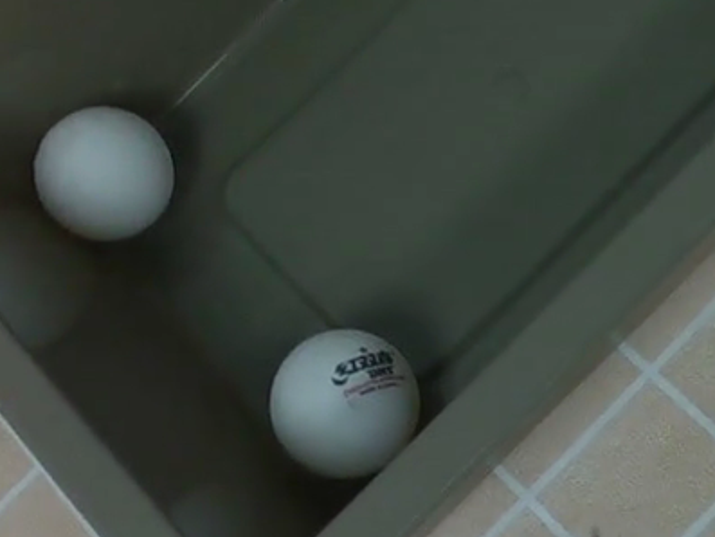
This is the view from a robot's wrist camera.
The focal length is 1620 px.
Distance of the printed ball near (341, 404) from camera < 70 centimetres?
yes
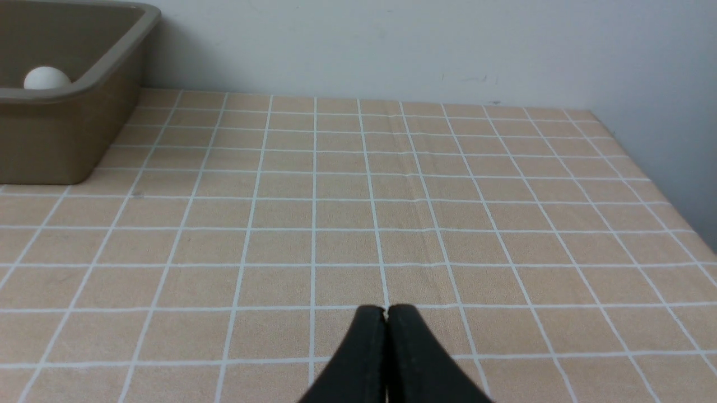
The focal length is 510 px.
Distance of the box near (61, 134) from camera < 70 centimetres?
yes
